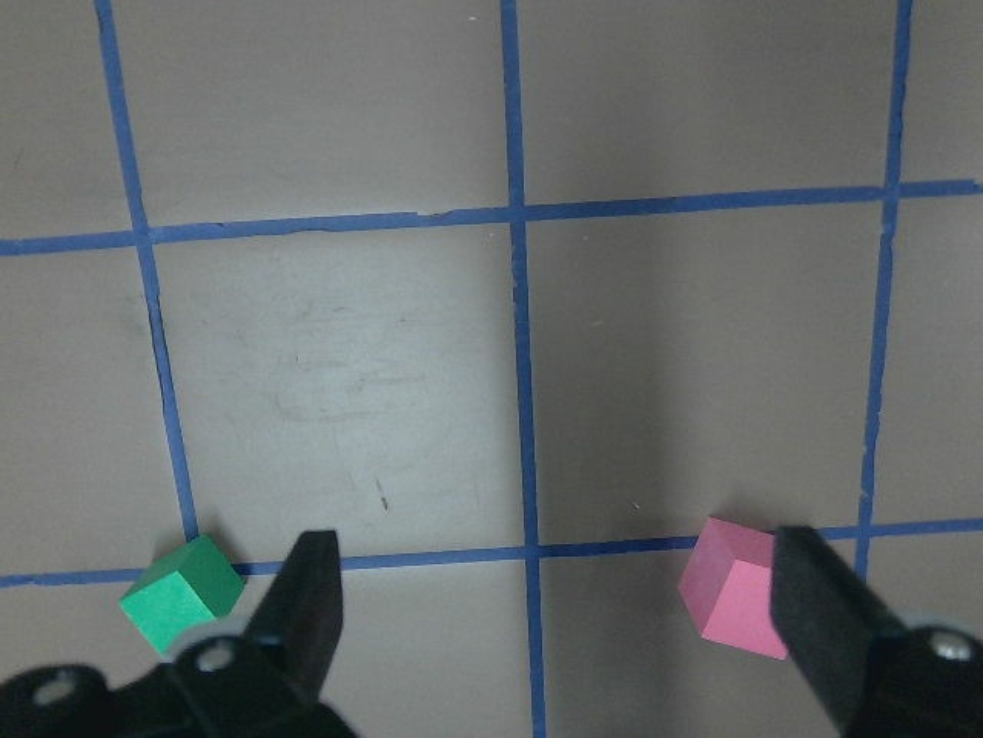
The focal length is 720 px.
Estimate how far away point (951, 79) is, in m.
0.441
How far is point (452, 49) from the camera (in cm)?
43.2
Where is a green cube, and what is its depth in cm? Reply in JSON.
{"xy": [189, 588], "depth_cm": 46.4}
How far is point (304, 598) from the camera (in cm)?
12.0
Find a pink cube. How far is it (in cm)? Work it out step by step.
Position in the image: (725, 585)
Endpoints: (726, 643), (757, 530)
Span in the image = sqrt((757 - 726)^2 + (643 - 530)^2) = 117 px
True span: about 8.1 cm
Distance from the camera = focal length * true span / span in the image = 720 * 8.1 / 117 = 49.8 cm
